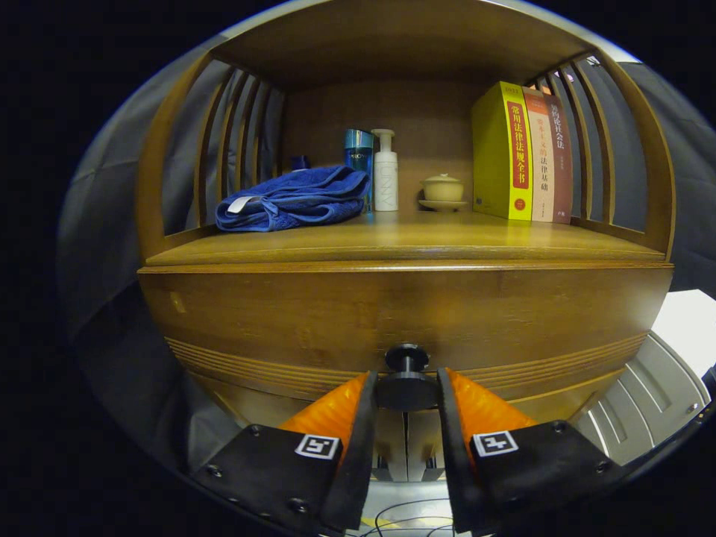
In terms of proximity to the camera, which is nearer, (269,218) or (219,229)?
(269,218)

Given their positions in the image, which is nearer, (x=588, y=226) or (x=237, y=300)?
(x=237, y=300)

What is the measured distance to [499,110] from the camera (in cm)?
25.3

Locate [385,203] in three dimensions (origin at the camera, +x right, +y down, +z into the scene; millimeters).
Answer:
(44, -131, 417)

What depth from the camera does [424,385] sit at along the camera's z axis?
11.0 centimetres

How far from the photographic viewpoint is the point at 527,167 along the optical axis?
0.257 metres

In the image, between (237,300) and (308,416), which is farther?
(237,300)

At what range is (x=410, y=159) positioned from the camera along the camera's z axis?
0.430 metres

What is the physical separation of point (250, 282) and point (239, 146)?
1.140 ft

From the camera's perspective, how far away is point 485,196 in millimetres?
362

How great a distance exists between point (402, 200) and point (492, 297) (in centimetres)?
37.3

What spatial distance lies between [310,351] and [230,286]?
7.5 centimetres

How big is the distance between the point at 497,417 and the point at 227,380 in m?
0.225

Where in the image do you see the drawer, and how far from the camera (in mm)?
(402, 313), 135 mm

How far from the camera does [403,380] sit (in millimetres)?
111

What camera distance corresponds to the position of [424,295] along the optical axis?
0.426ft

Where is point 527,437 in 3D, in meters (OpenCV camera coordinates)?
(0.051, 0.065, 0.046)

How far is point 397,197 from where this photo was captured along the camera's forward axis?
0.428 metres
